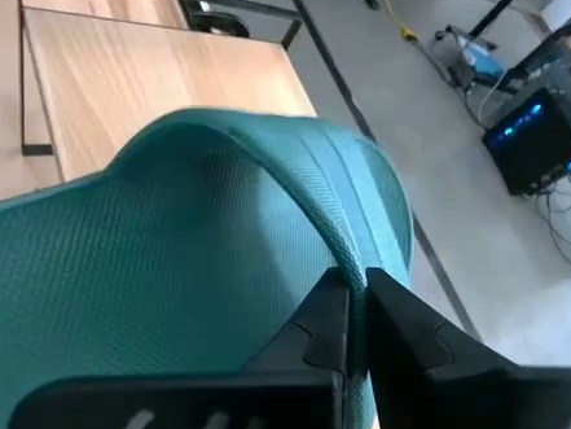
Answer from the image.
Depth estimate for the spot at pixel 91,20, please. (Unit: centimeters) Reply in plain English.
Roughly 29.9 centimeters from the viewpoint.
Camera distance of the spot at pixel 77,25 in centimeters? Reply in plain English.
29.1 centimeters or so.
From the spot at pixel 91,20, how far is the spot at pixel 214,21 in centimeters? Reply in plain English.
About 29.2 centimeters, straight-line.
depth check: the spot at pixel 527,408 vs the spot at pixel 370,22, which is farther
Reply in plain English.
I'd go with the spot at pixel 370,22.
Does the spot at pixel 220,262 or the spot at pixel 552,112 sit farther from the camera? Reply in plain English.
Farther: the spot at pixel 552,112
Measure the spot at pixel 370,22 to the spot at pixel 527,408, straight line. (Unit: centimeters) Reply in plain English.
roughly 302.6 centimeters
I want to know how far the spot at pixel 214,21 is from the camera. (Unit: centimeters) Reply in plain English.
I'd estimate 56.1 centimeters.
